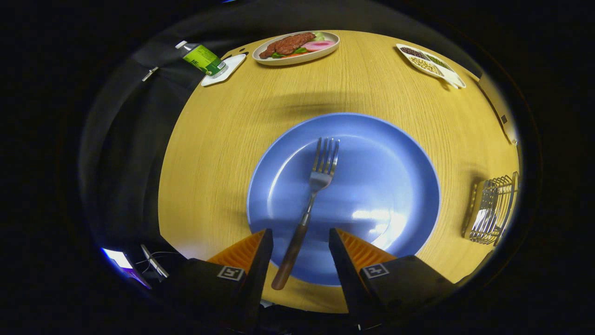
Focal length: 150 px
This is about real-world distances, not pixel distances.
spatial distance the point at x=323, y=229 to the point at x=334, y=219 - 1.8 cm
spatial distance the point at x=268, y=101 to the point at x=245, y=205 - 18.7 cm
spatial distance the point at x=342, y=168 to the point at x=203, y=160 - 23.2 cm
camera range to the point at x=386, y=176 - 14.8 cm
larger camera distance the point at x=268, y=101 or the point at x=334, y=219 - the point at x=268, y=101
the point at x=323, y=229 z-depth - 15.6 cm
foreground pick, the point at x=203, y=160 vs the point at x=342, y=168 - the point at x=342, y=168
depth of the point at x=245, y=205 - 19.3 cm
